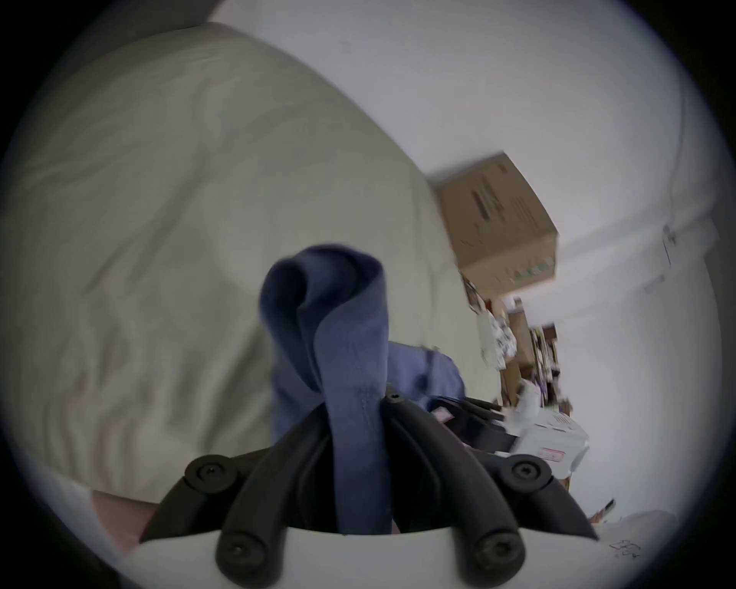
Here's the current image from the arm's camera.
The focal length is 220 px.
Operator: Pick the farther one: the surface at x=197, y=420 or the surface at x=332, y=143.
Robot: the surface at x=332, y=143
Operator: Find the distance between the surface at x=259, y=332 and the camera.
Robot: 21.3 cm
Operator: please estimate depth for the surface at x=253, y=398
Robot: 18.3 cm
Operator: Which is more close to camera, the surface at x=327, y=177 or the surface at x=518, y=250?
Robot: the surface at x=327, y=177
Operator: How distant is the surface at x=197, y=420 from the surface at x=259, y=332?
Robot: 11.3 cm
Operator: What's the depth of the surface at x=425, y=384 in this frame?
Robot: 40.0 cm
